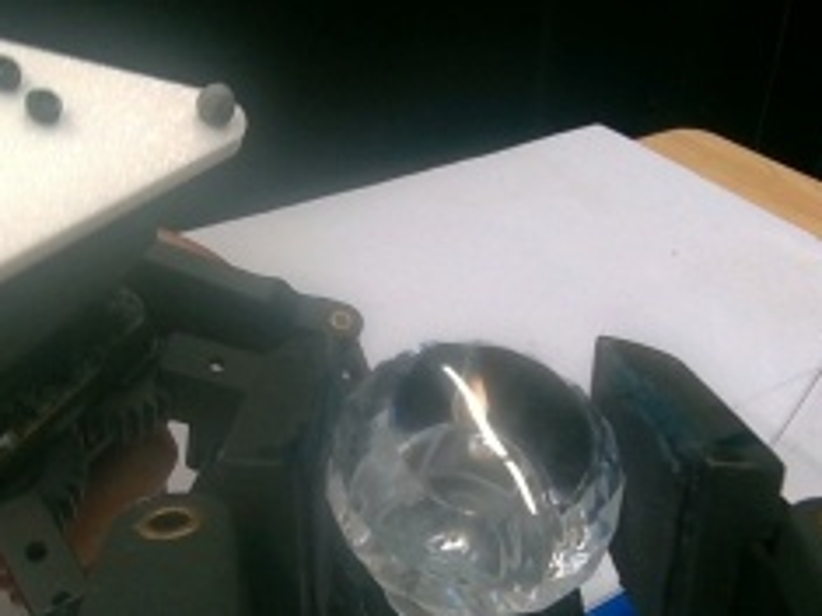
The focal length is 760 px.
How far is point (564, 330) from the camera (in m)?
0.38
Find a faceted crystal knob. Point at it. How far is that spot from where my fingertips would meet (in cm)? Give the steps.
Where the fingertips would meet: pixel (464, 422), depth ≈ 11.2 cm
Faceted crystal knob: pixel (473, 470), depth ≈ 8.7 cm
Forward = object depth - fingertip depth = 8.7 - 11.2 = -2.5 cm
Right of the fingertips ≈ -0.1 cm
Down from the fingertips ≈ 0.4 cm
Distance = sqrt(forward^2 + right^2 + down^2) = sqrt((-2.5)^2 + (-0.1)^2 + 0.4^2) = 2.5 cm
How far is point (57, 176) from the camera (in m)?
0.10
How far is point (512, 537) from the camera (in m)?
0.08
